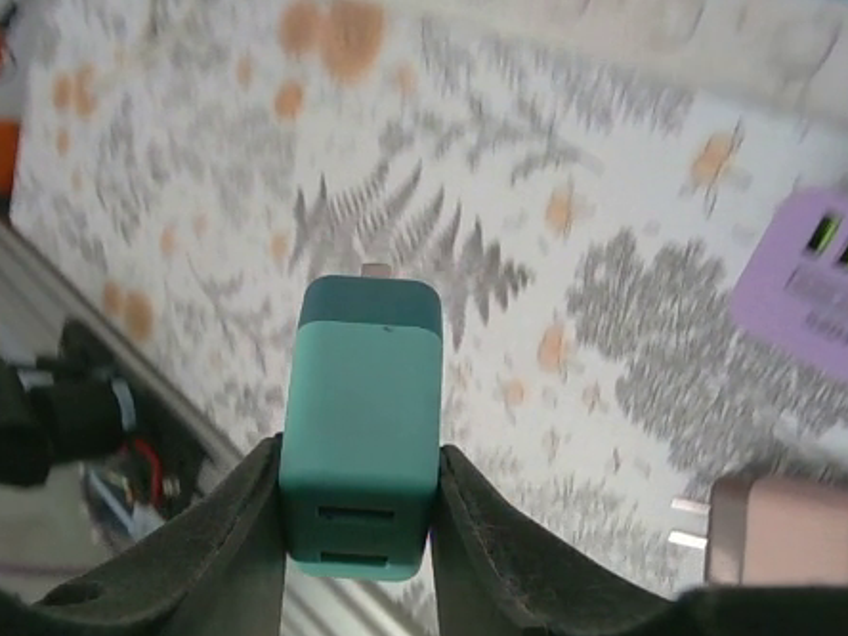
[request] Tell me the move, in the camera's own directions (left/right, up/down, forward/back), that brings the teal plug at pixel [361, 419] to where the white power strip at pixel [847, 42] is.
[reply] Right 13.9 centimetres, up 10.1 centimetres, forward 8.9 centimetres
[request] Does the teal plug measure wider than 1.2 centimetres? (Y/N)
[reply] Y
